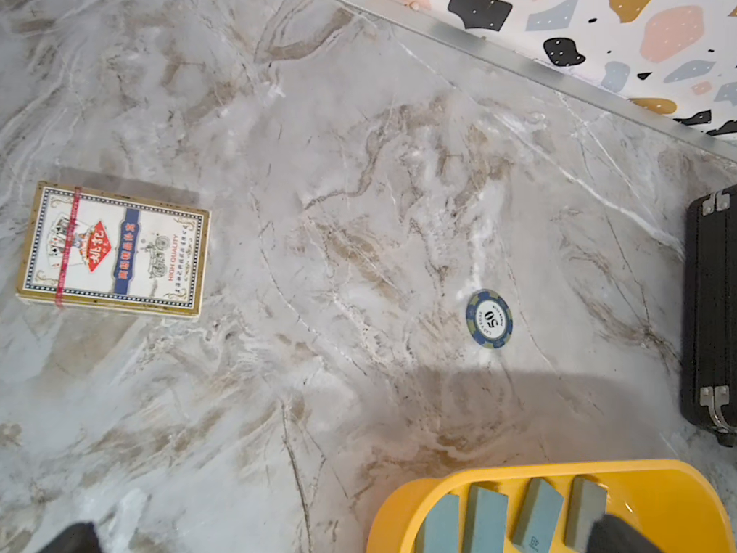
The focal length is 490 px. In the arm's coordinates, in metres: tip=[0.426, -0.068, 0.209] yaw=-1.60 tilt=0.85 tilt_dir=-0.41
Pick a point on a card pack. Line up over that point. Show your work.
Card pack: at (112, 250)
Going straight down, the gripper lands at: (209, 472)
Gap right in the image ≈ -0.061 m
Gap up in the image ≈ 0.105 m
Image right, in the arm's axes = (cos(yaw), sin(yaw)) = (cos(-1.60), sin(-1.60)) = (-0.029, -1.000)
Image up, in the arm's axes = (-sin(yaw), cos(yaw)) = (1.000, -0.029)
Move = gap right * image right + gap up * image up = -0.061 * (-0.029, -1.000) + 0.105 * (1.000, -0.029) = (0.107, 0.058) m
Goal = tip + move = (0.426, -0.068) + (0.107, 0.058) = (0.533, -0.010) m
Distance to move = sqrt(0.107^2 + 0.058^2) = 0.122 m
Lined up already (within 0.02 m)? 0.122 >= 0.02, so no
